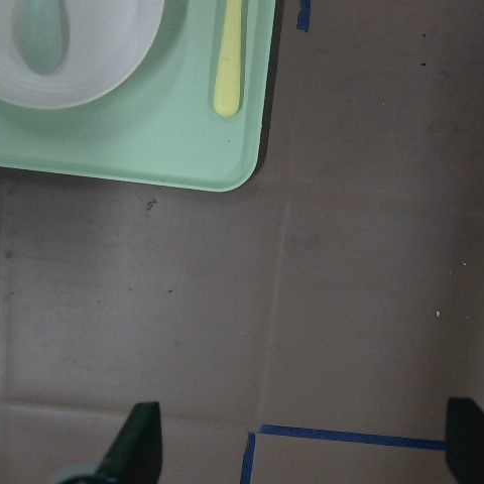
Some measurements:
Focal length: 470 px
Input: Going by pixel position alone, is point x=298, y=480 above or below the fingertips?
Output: below
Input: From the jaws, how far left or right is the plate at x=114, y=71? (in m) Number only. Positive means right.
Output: -0.143
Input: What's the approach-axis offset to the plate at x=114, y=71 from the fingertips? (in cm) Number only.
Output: 26.4
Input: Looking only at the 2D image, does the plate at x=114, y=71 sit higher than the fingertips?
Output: yes
